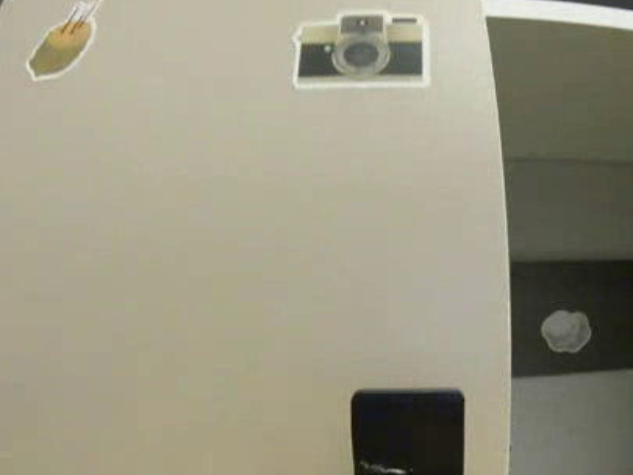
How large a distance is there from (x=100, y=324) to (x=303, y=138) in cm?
10.9

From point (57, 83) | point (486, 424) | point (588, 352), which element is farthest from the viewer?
point (588, 352)

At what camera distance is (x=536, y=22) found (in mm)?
215

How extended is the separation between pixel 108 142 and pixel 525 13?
205mm

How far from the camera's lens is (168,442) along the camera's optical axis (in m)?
0.167

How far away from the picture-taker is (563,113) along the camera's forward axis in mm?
329

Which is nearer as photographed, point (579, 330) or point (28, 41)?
point (28, 41)

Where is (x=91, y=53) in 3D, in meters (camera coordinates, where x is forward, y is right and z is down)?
(0.200, -0.105, -0.098)

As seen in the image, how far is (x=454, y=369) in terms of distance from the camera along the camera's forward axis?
0.506 feet

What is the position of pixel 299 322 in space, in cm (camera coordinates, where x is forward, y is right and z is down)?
(16.5, -0.6, 3.2)

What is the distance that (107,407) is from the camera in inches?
6.78

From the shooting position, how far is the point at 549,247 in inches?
17.30

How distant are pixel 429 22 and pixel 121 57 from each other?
0.130 metres

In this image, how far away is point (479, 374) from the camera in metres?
0.152

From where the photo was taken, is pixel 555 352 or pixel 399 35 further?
pixel 555 352

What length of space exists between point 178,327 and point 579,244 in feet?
1.313

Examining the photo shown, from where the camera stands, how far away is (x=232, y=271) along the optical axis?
0.564 ft

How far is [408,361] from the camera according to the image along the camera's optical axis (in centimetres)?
15.7

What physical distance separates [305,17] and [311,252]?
108mm

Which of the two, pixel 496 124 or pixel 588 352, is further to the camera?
pixel 588 352

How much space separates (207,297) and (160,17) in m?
0.142

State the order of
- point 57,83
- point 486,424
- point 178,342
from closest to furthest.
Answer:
point 486,424
point 178,342
point 57,83

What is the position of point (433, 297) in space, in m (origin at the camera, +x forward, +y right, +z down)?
(0.160, 0.038, 0.022)
